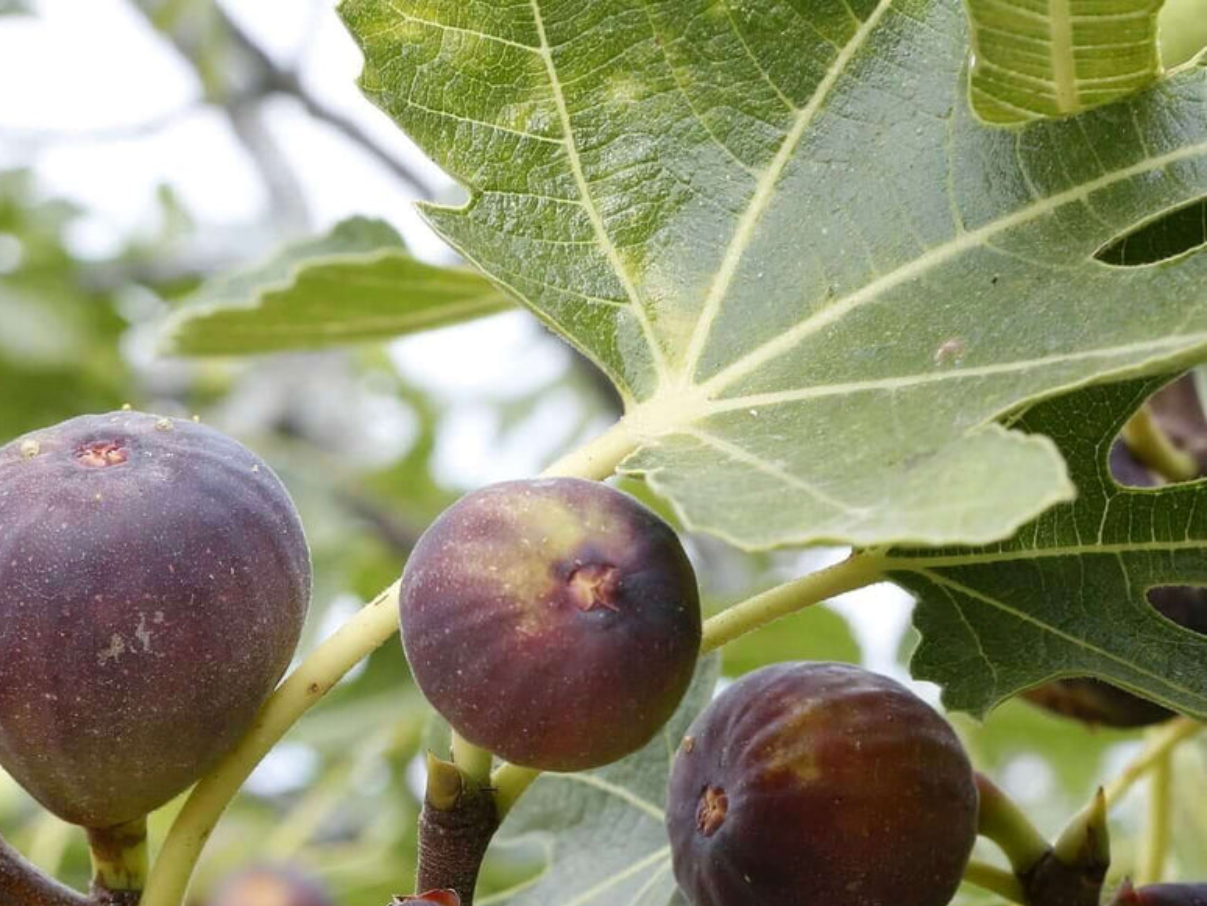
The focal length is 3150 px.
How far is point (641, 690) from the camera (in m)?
0.36
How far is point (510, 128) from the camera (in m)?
0.39
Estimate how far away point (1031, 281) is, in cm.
37.5
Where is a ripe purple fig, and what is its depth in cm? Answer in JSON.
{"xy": [111, 607], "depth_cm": 37.1}
